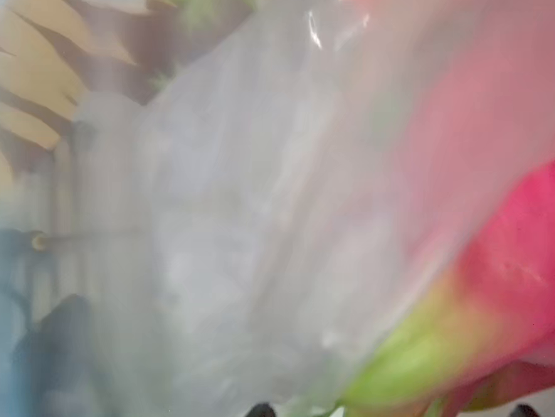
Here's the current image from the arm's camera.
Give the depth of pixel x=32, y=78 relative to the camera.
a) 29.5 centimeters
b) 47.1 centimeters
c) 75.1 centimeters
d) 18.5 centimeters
b
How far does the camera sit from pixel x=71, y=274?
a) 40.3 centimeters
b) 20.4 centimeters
a
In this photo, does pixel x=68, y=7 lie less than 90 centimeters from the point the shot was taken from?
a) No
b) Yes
b
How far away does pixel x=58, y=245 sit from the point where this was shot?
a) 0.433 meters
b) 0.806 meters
a
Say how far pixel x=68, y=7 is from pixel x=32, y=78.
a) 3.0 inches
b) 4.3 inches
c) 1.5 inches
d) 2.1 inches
a
